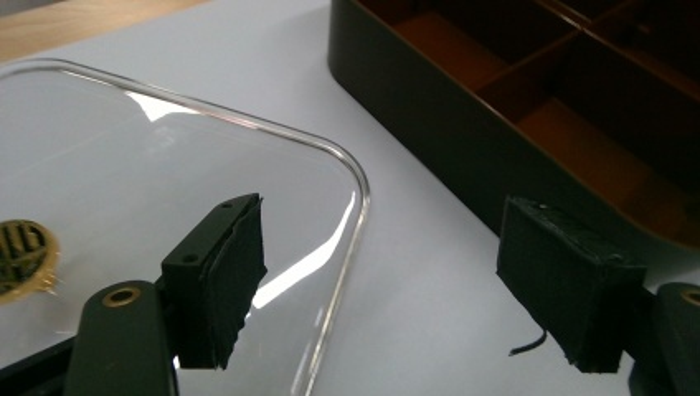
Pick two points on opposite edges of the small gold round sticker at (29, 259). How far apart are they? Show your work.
True size ≈ 2.7 cm
Endpoints: (29, 221), (29, 292)
Apparent size = 292 − 221 = 71 px
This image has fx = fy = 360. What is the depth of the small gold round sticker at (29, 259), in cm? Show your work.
Depth = focal length × true size ÷ apparent size = 360 × 2.7 ÷ 71 = 13.7 cm
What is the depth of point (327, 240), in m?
0.187
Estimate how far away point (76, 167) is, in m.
0.195
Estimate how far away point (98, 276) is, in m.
0.166
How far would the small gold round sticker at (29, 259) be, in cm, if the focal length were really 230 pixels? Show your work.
Depth = focal length × true size ÷ apparent size = 230 × 2.7 ÷ 71 = 8.7 cm
